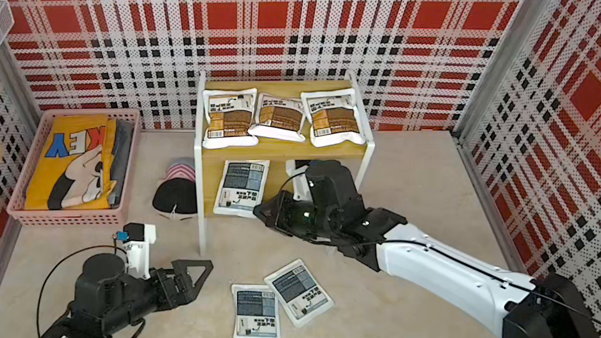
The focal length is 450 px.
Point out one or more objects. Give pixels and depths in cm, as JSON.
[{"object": "black doll with striped hat", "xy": [176, 197], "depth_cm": 98.9}, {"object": "pink plastic basket", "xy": [16, 207], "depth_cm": 101.5}, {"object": "yellow printed folded cloth", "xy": [75, 167], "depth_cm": 106.1}]
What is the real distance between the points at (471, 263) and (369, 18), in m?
0.689
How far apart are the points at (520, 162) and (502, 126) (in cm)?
12.0
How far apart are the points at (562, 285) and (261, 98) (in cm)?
51.9
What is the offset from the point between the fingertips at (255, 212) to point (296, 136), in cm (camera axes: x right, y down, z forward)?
6.5, -13.5, -9.7
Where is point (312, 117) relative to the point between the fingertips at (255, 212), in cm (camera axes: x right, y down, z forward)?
9.6, -16.9, -6.9
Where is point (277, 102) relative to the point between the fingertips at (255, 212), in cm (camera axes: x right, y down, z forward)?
3.7, -20.0, -5.1
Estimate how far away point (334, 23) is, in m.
1.037
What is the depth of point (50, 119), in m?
1.169
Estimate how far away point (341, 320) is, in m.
0.906
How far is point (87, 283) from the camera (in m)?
0.582
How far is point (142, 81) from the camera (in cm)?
117.7
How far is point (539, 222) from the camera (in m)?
0.979
